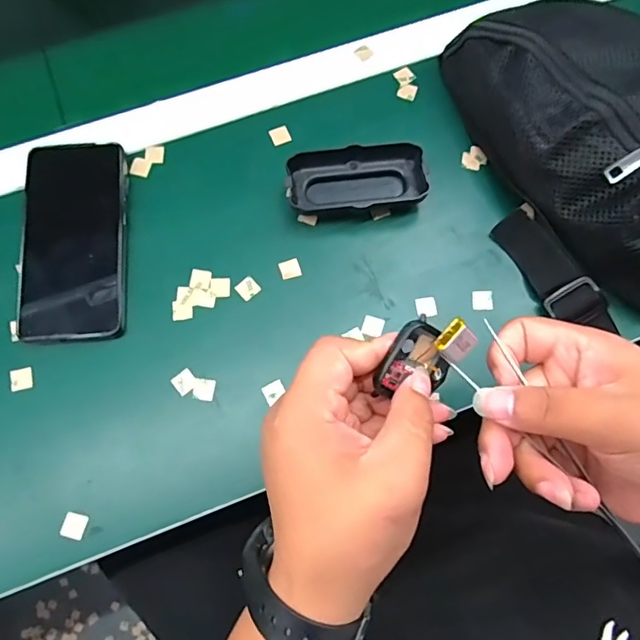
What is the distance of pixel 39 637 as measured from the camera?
3.171ft

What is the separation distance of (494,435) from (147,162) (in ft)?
1.146

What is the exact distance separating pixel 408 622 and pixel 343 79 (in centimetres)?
43.0

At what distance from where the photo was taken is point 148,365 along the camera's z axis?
374mm

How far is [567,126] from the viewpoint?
1.152 feet

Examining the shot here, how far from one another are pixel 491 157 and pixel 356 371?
26.7 centimetres

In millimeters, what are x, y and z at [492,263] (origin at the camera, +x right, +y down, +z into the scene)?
(140, -46, 397)

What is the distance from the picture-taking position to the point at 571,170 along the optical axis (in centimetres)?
35.6

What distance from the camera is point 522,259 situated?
39.2 centimetres

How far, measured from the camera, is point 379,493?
214 millimetres

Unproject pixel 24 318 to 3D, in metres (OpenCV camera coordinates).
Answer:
(-0.224, -0.001, 0.377)

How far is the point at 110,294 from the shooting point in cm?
38.3

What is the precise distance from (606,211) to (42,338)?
1.397 feet

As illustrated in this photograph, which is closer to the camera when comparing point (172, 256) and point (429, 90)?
point (172, 256)

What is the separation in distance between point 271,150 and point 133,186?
0.119 m

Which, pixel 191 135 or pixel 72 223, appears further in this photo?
pixel 191 135

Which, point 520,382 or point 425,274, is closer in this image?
point 520,382

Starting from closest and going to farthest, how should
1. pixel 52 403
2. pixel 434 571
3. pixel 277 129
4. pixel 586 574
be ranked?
pixel 586 574, pixel 434 571, pixel 52 403, pixel 277 129

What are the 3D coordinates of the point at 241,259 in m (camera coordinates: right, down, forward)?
(-0.063, -0.049, 0.400)

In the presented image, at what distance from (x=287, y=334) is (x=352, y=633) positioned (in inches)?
8.36

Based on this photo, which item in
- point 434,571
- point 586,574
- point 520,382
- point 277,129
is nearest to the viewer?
point 520,382

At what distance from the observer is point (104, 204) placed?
39.5cm

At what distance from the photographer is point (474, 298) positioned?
0.391 meters
